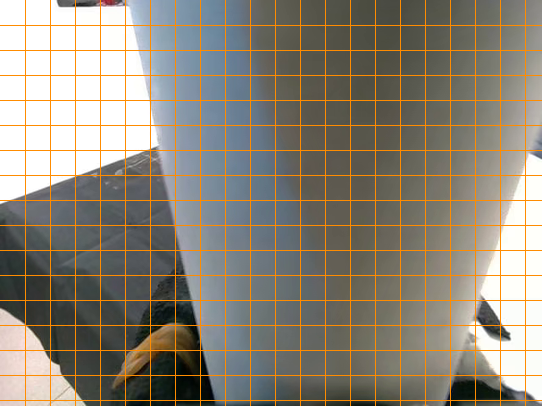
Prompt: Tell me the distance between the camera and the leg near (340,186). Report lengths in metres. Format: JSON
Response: {"estimate_m": 0.043}

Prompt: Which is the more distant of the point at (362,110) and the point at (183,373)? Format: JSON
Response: {"estimate": "point at (183,373)"}

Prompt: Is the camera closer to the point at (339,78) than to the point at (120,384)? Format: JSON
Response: {"estimate": true}

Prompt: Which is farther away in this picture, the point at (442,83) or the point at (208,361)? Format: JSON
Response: {"estimate": "point at (208,361)"}

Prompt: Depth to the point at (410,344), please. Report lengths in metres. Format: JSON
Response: {"estimate_m": 0.056}

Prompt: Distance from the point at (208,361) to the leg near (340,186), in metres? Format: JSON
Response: {"estimate_m": 0.041}

